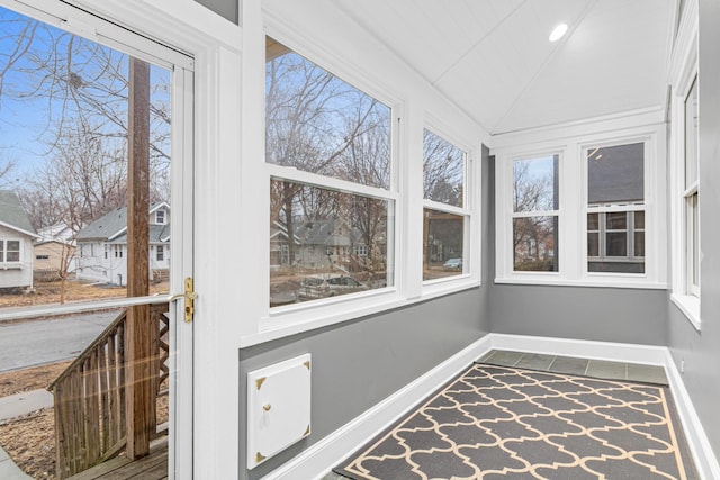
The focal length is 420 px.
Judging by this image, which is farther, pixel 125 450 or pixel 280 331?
pixel 280 331

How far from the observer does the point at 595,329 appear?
4.34 meters

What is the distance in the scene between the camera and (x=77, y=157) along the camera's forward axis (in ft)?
4.45

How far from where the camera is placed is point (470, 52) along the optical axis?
10.5 ft

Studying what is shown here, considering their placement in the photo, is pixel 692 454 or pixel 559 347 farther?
pixel 559 347

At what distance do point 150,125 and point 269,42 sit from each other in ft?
2.42

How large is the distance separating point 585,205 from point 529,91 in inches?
51.6

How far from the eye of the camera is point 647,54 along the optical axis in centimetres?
354

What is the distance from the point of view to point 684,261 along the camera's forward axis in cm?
322

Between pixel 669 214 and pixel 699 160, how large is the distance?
6.05 feet

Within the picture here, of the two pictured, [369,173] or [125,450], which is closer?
[125,450]

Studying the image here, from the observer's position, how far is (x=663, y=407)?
3.04 m

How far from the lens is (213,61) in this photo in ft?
5.32

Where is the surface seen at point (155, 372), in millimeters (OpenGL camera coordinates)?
(-773, -503, -1604)

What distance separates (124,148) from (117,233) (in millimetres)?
298

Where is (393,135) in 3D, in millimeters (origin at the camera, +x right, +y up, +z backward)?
(232, 732, -2963)

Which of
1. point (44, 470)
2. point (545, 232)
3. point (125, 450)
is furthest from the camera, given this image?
point (545, 232)

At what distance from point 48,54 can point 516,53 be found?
3.28 meters

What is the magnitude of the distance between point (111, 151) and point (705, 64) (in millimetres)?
2579

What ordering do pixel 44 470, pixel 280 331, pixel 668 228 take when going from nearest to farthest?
pixel 44 470, pixel 280 331, pixel 668 228

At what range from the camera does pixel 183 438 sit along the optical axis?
166 centimetres

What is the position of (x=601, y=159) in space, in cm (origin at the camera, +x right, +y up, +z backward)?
(247, 83, -434)

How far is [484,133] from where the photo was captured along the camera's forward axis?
4.58 meters
